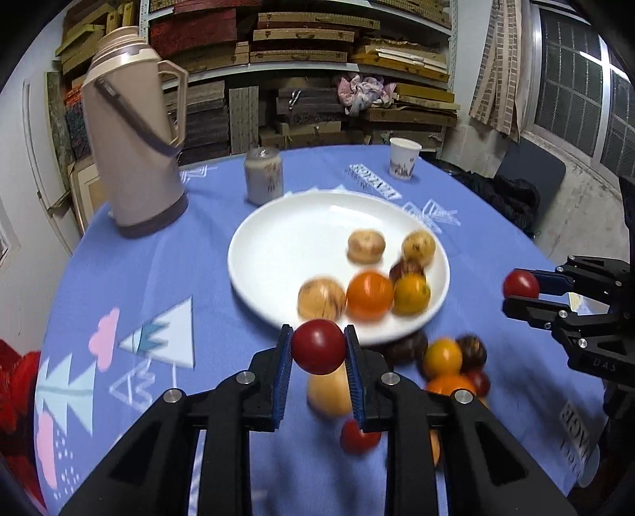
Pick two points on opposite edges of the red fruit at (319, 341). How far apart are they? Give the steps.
Actual span ≈ 2.8 cm
Opposite edges: (319, 318), (319, 375)
Span in the image = 375 − 318 = 57 px
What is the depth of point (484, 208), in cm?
43.0
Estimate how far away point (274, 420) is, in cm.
6.5
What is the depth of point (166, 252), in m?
0.313
